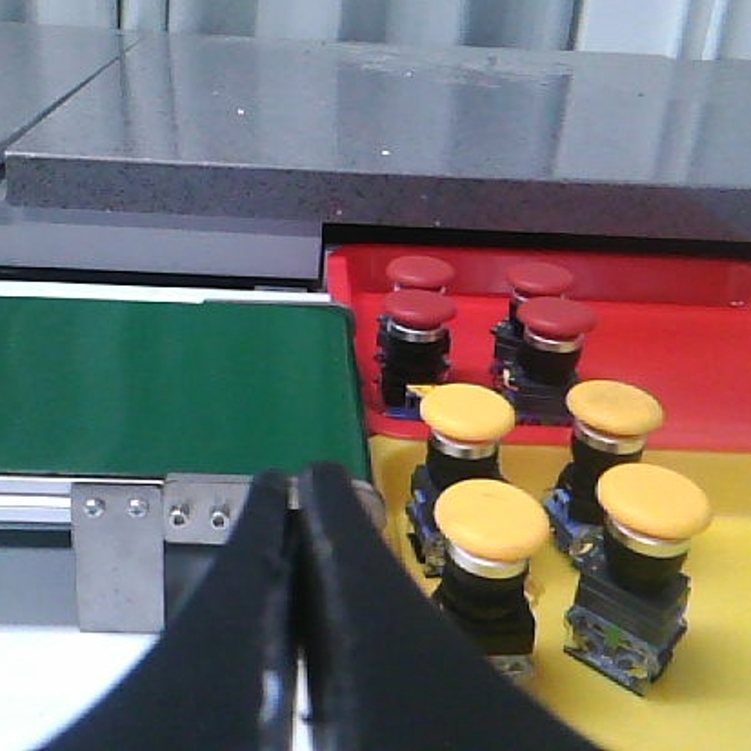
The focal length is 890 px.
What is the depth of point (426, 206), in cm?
61.3
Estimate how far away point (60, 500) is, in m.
0.329
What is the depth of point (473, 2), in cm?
115.5
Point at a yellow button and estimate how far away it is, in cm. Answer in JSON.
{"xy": [490, 519], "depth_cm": 30.3}
